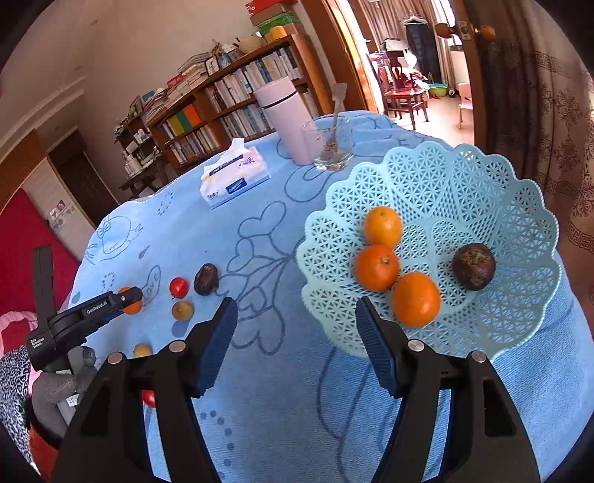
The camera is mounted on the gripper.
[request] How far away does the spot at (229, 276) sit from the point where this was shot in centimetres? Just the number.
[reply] 26.6
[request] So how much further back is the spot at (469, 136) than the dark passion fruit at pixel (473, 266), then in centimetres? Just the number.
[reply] 151.0
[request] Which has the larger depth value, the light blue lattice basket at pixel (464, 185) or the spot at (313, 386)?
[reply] light blue lattice basket at pixel (464, 185)
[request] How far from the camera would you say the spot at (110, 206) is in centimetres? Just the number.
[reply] 355.3
